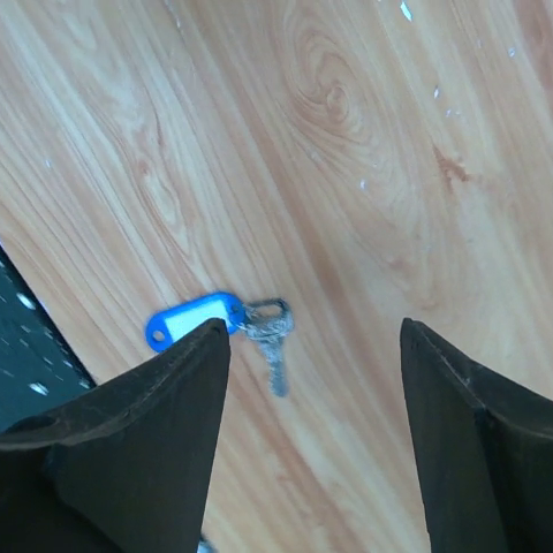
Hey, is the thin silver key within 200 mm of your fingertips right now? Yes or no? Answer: Yes
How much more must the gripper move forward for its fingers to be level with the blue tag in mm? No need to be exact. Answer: 52
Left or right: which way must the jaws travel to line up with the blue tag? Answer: left
